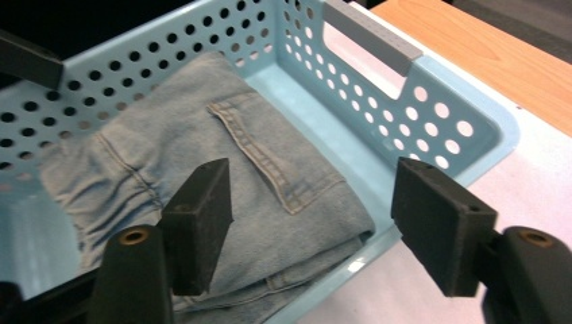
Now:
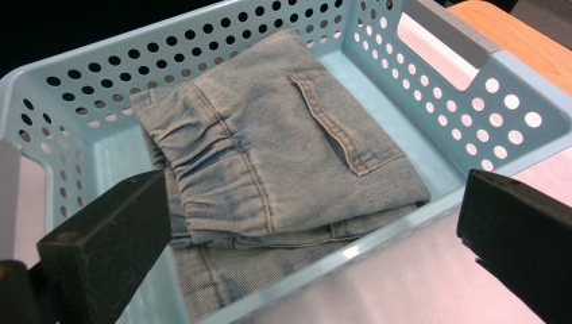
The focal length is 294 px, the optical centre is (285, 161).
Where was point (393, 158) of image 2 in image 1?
[329, 187]
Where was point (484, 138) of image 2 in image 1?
[425, 148]
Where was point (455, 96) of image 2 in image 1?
[389, 106]
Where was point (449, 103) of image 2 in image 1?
[385, 112]
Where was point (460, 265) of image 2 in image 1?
[418, 289]
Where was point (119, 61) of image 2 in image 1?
[13, 117]
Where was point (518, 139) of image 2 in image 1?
[455, 149]
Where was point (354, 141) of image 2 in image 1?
[285, 173]
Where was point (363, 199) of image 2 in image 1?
[295, 245]
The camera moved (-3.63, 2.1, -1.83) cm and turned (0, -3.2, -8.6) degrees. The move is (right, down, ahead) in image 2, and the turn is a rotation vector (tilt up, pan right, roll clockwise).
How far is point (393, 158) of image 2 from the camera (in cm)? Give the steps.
Match in image 1: (329, 187)
Lens distortion: small
Without the rotation = (329, 187) rotated by (0, 3.2, 8.6) degrees = (341, 195)
Disparity in x = 341 − 393 = -52 px
Pixels from centre = 341 − 285 = 56 px
Depth = (focal length × move right − pixels from centre × move ahead) / disparity = (294 × (-3.63) − 56 × (-1.83)) / (-52) = (-1067.22 − (-102.48)) / (-52) = -964.74 / (-52) = 18.6 cm
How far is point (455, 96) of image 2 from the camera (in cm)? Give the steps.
Match in image 1: (389, 106)
Lens distortion: small
Without the rotation = (389, 106) rotated by (0, 3.2, 8.6) degrees = (415, 123)
Disparity in x = 415 − 455 = -40 px
Pixels from centre = 415 − 285 = 130 px
Depth = (focal length × move right − pixels from centre × move ahead) / disparity = (294 × (-3.63) − 130 × (-1.83)) / (-40) = (-1067.22 − (-237.9)) / (-40) = -829.32 / (-40) = 20.7 cm
